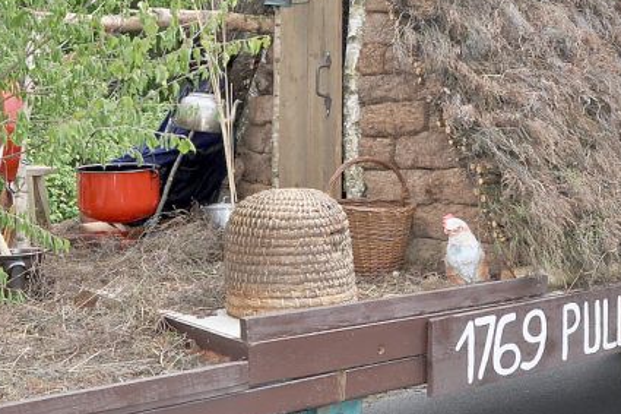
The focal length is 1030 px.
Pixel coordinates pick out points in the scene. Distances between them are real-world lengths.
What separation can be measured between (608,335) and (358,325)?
1216 millimetres

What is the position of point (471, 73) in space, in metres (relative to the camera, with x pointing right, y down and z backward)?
(0.67, -0.56, -4.25)

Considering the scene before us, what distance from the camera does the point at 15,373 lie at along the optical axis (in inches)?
132

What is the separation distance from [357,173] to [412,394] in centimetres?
200

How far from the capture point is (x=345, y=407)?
3667 mm

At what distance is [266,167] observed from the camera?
19.6 feet

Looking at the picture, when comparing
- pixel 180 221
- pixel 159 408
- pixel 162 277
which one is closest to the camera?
pixel 159 408

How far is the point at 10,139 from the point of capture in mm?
3407

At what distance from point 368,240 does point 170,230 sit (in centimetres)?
139

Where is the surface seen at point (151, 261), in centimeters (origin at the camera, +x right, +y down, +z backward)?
(-73, 24, -494)

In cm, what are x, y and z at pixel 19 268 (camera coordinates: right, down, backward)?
(-122, 25, -454)

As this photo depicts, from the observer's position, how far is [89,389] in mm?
2988

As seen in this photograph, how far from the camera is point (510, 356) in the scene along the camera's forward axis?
3.82 meters

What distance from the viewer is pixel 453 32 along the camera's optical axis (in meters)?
4.42

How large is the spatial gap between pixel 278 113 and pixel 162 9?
145 centimetres

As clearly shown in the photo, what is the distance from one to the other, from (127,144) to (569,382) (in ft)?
13.4

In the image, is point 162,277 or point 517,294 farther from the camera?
point 162,277

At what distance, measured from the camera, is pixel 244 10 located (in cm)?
615

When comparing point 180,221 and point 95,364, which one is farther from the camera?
point 180,221

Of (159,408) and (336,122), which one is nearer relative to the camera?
(159,408)

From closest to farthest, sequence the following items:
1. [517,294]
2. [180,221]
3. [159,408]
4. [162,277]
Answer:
1. [159,408]
2. [517,294]
3. [162,277]
4. [180,221]

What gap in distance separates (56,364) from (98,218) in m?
2.16

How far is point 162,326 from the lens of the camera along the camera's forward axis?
12.5ft
